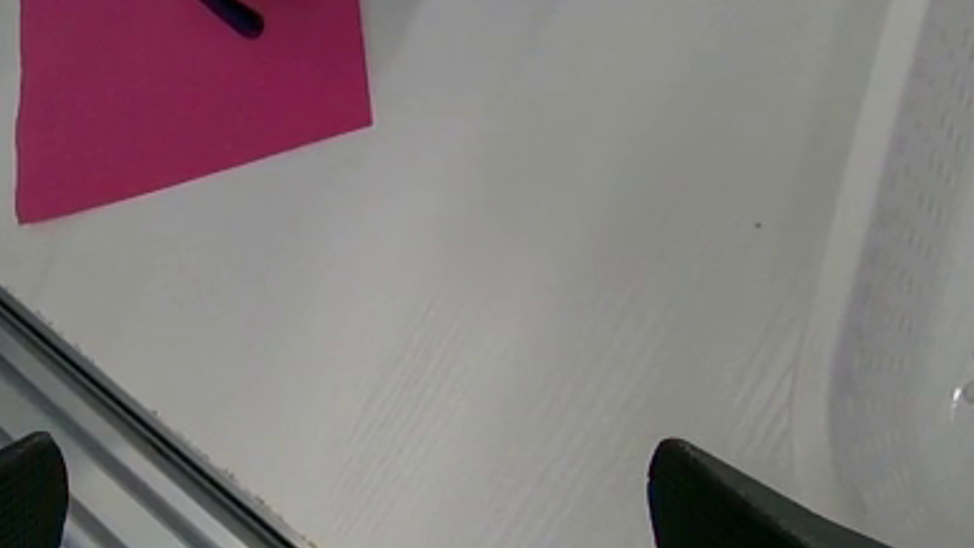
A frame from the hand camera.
- the paper seen at (143, 92) forward distance from tips along the gripper's pointing direction: 306 mm.
- the paper seen at (143, 92) side-to-side offset from the fingertips: 106 mm left.
